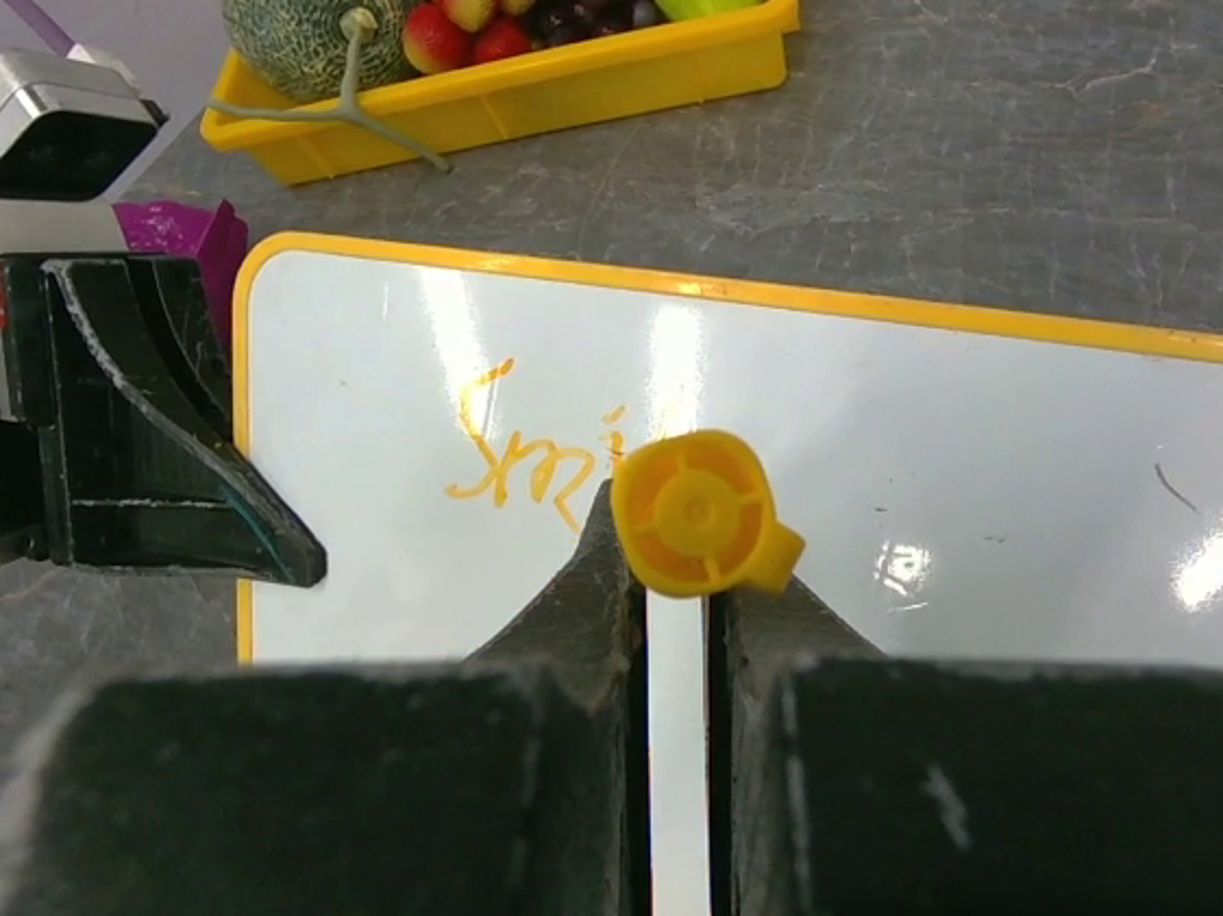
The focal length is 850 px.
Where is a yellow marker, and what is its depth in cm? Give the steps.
Position in the image: (699, 525)
Edges: (705, 431), (710, 592)
Apparent span = sqrt((710 - 705)**2 + (592 - 431)**2) = 161 px
Physical span ~ 1.7 cm
Depth = focal length * physical span / apparent span = 850 * 1.7 / 161 = 9.0 cm
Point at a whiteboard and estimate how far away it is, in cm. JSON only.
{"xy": [1110, 492], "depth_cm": 18.1}
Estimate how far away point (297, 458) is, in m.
0.270
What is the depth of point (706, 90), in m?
0.496
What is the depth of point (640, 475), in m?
0.090
